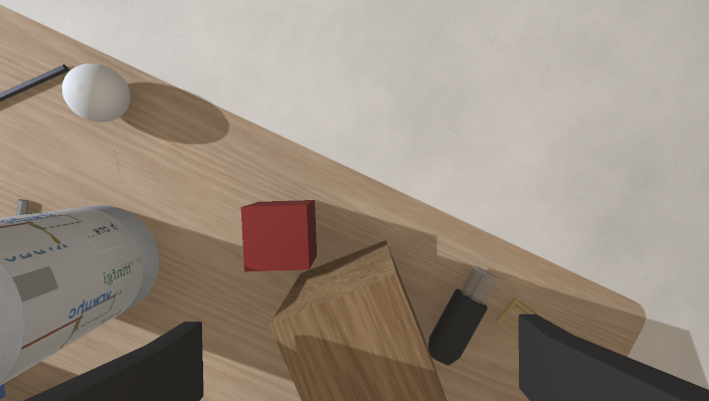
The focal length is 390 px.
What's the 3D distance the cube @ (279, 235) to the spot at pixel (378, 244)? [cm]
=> 5.2
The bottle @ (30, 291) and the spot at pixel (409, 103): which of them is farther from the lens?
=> spot at pixel (409, 103)
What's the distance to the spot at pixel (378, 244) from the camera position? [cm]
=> 19.8
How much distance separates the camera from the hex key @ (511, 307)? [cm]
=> 20.1
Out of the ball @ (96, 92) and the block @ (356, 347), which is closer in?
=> block
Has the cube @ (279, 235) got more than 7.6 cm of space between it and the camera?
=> yes
